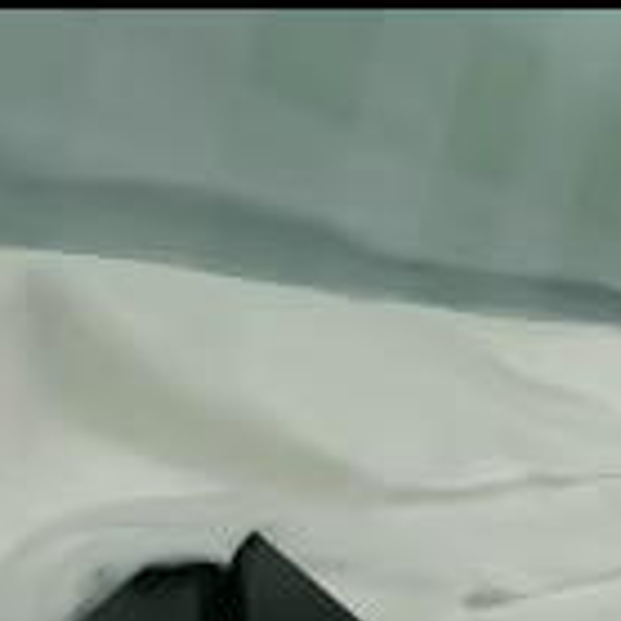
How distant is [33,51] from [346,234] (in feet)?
0.328

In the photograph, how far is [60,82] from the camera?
0.643 ft

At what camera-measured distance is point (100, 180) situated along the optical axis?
20.8 centimetres

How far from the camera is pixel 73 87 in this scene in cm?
19.9

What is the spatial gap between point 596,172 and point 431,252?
0.087m

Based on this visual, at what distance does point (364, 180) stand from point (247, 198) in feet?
0.131

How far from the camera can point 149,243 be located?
0.220m

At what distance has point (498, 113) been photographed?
0.305 meters

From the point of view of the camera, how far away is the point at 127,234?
0.216m

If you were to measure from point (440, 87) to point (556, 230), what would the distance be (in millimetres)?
82

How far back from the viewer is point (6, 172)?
0.629 feet

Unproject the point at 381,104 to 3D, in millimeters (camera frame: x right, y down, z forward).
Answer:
(17, -50, 267)

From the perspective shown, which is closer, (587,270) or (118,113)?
(118,113)

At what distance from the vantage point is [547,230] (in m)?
0.340

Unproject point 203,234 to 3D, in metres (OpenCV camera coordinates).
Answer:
(-0.023, -0.016, 0.232)

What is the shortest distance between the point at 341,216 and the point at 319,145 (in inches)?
0.78

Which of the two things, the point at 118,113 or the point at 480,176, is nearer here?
the point at 118,113

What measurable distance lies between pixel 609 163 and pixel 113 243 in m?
0.202

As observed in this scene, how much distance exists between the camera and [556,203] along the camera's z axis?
33.9cm

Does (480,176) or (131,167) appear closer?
(131,167)

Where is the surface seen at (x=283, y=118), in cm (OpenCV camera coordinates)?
(-0.6, -4.2, 24.3)
